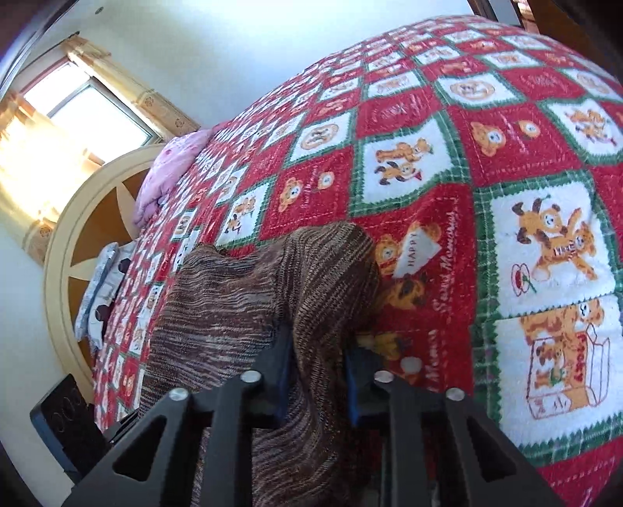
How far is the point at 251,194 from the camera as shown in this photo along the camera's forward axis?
29.2cm

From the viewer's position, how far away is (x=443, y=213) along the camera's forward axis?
12.3 cm

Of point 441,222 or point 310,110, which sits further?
point 310,110

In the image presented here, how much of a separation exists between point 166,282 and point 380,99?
0.46m

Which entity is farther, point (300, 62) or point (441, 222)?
point (300, 62)

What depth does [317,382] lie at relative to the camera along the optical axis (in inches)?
3.68

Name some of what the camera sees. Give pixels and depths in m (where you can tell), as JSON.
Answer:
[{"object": "round headboard", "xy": [78, 242]}, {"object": "garment", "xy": [319, 273], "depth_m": 0.109}, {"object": "bright window", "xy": [78, 101]}]

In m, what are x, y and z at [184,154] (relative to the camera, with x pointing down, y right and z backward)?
(-0.546, -0.624, -0.937)

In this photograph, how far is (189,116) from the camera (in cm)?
145.1

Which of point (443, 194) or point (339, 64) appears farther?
point (339, 64)

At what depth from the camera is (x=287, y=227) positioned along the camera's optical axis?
209mm

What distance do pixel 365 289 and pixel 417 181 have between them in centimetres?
9.1

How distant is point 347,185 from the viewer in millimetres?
188

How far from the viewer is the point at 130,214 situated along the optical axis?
3.483ft

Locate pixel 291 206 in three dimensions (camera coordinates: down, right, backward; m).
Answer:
(-0.058, -0.022, -0.222)

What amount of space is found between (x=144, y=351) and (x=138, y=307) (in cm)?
15.7

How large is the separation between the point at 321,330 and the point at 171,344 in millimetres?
143

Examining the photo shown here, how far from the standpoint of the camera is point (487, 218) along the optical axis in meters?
0.10
